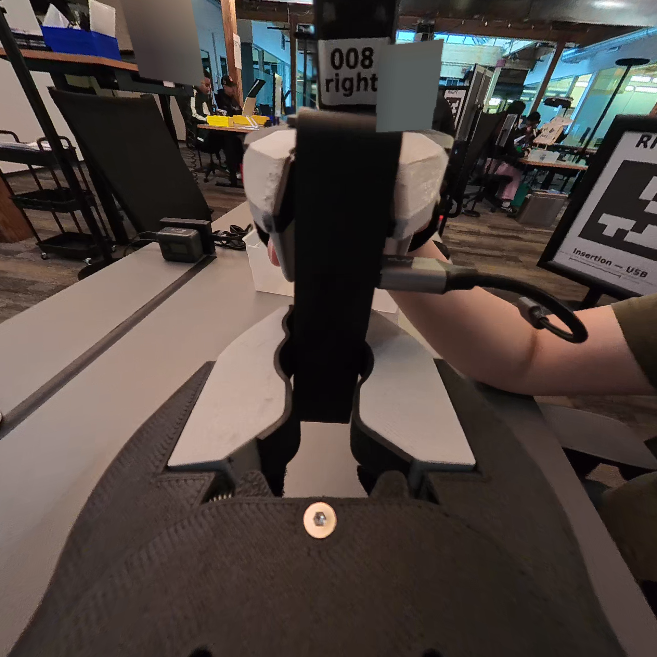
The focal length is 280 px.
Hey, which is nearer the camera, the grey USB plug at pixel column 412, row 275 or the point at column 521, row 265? The grey USB plug at pixel column 412, row 275.
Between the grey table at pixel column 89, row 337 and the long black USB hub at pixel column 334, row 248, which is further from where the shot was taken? The grey table.
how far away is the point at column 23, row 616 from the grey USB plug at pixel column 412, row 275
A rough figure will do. 320 millimeters.
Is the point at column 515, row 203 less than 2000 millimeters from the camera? No.
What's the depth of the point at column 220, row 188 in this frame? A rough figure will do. 3971 millimeters.
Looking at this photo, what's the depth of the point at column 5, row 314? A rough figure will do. 1488 millimeters.
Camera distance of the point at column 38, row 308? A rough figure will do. 433 millimeters.
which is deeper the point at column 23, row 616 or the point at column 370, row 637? The point at column 23, row 616.
